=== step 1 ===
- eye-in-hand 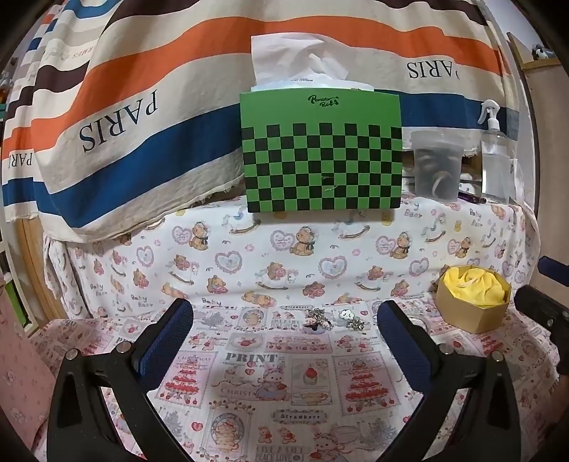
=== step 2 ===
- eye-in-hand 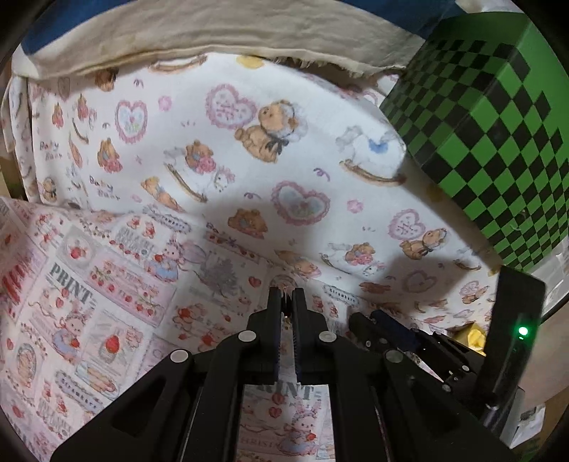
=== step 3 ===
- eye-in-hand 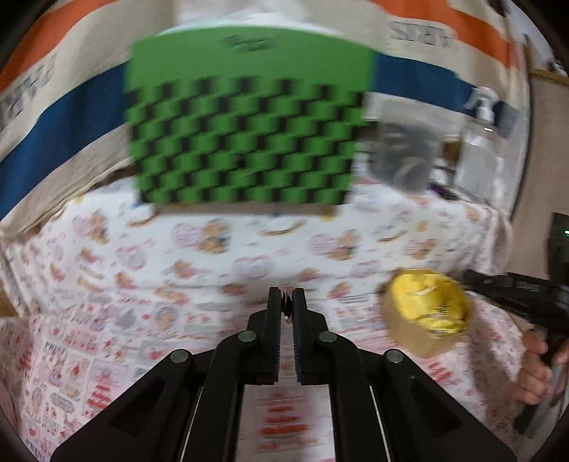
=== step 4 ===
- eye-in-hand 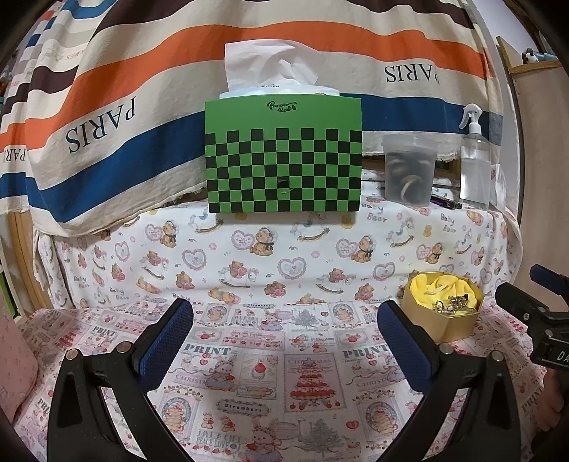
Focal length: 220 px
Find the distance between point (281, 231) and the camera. around 10.6 inches
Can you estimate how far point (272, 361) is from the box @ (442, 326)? around 7.9 inches
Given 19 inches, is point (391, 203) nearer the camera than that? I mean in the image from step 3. yes
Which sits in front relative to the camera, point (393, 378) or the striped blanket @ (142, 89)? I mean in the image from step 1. point (393, 378)
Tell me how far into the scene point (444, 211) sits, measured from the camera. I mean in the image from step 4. around 10.3 inches
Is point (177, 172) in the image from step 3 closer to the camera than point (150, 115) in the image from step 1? yes
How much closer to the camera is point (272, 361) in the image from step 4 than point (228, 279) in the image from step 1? 3.2 inches
